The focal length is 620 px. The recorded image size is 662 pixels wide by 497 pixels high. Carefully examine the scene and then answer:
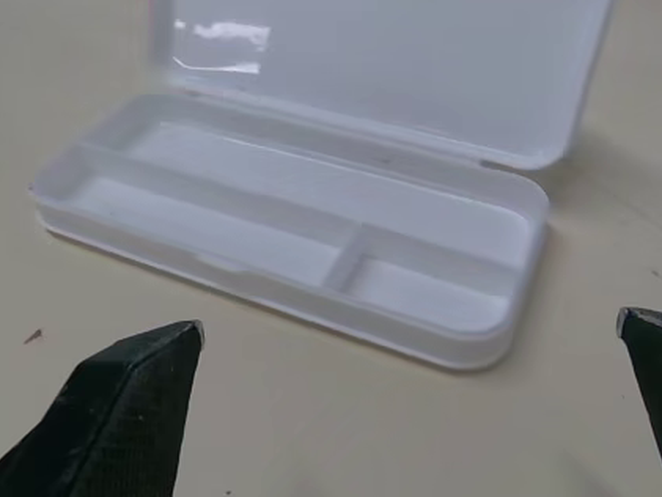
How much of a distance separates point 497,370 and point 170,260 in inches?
4.81

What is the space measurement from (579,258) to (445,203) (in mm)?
57

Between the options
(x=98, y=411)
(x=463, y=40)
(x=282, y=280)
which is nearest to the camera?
(x=98, y=411)

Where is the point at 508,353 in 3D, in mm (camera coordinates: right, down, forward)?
(58, 35, 198)

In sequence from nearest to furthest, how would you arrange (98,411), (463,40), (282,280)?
(98,411), (282,280), (463,40)

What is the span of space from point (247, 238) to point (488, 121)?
0.106 meters

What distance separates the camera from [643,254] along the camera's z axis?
0.230 metres

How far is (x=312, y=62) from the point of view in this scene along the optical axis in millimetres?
269

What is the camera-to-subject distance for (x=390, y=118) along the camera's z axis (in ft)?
0.855

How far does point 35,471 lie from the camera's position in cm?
6.0

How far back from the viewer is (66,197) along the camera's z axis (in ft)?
0.854

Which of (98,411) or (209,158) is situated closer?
(98,411)

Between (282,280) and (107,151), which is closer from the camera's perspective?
(282,280)

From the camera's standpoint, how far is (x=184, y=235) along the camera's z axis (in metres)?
0.242

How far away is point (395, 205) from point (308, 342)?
7.5cm

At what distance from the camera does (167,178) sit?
0.852ft

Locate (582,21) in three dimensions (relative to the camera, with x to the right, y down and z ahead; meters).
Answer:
(0.093, -0.084, 0.224)

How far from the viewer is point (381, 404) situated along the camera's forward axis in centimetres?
18.6

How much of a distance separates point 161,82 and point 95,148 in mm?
66

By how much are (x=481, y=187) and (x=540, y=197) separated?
2.4cm

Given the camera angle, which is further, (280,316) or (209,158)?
(209,158)

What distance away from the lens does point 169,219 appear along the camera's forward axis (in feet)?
0.817

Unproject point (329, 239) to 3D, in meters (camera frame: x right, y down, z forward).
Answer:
(-0.001, -0.003, 0.227)
